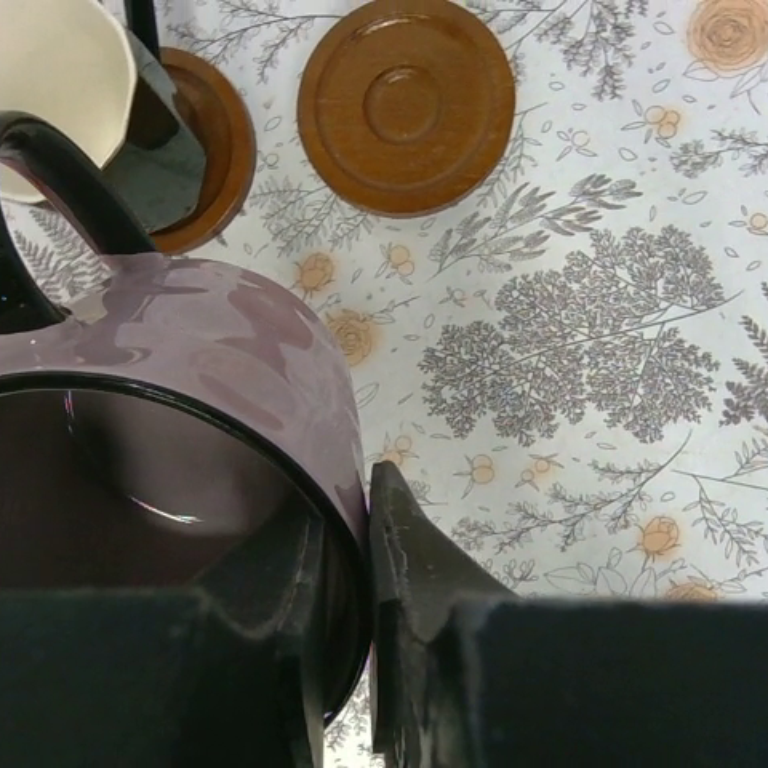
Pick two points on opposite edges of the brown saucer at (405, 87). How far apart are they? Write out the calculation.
True span ≈ 10.8 cm
Edge pixels: (298, 108), (514, 108)
Apparent span = 514 - 298 = 216 px
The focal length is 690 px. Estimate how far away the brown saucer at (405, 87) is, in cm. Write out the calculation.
Distance = focal length * true span / apparent span = 690 * 10.8 / 216 = 34.5 cm
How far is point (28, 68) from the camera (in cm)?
26.9
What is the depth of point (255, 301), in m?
0.141
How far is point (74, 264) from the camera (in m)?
0.386
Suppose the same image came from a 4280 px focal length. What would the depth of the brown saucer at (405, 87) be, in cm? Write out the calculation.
Distance = focal length * true span / apparent span = 4280 * 10.8 / 216 = 214.0 cm
